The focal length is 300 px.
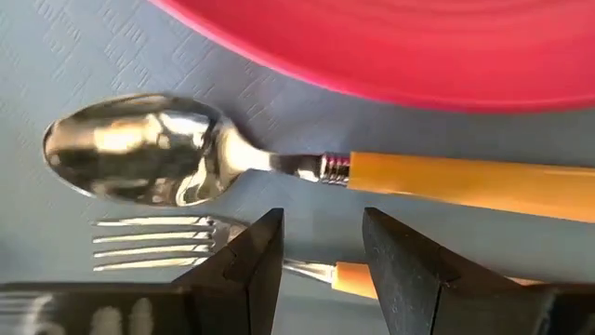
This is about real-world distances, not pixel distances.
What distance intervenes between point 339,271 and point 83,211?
0.364 feet

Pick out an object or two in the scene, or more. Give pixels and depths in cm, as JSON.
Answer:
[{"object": "spoon", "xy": [186, 160], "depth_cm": 10.4}, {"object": "fork", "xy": [153, 243], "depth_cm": 13.0}]

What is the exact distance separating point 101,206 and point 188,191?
4.7 cm

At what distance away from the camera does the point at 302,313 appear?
0.451 ft

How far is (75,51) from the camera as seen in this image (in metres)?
0.104

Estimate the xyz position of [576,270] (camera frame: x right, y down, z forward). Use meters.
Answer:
(0.112, 0.040, 0.120)

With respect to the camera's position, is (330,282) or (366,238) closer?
(366,238)

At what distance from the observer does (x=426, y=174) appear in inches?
3.78

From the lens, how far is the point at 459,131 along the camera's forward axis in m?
0.104

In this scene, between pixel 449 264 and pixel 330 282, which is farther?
pixel 330 282

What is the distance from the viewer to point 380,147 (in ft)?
0.355

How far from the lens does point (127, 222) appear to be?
128 millimetres

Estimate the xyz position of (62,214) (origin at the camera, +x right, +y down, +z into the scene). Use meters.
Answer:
(-0.103, 0.019, 0.129)

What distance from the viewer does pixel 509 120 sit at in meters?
0.101

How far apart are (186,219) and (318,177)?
0.196 ft

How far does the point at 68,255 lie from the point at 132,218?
0.135ft

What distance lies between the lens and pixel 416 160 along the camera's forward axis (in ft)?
0.319

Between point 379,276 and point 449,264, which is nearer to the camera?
point 449,264
